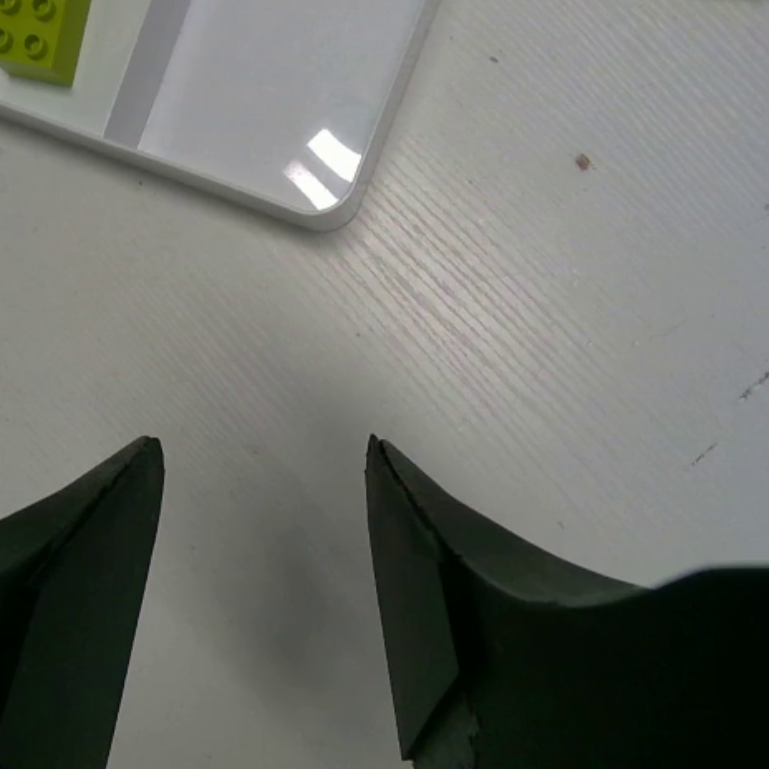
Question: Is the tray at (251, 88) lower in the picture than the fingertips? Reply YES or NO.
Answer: NO

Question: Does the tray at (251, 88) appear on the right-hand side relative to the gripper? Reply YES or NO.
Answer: NO

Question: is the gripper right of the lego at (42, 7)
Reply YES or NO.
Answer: YES

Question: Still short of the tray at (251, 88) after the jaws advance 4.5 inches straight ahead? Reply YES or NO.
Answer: YES

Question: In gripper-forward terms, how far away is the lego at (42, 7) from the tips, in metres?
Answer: 0.210

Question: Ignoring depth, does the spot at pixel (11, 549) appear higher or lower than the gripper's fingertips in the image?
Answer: lower

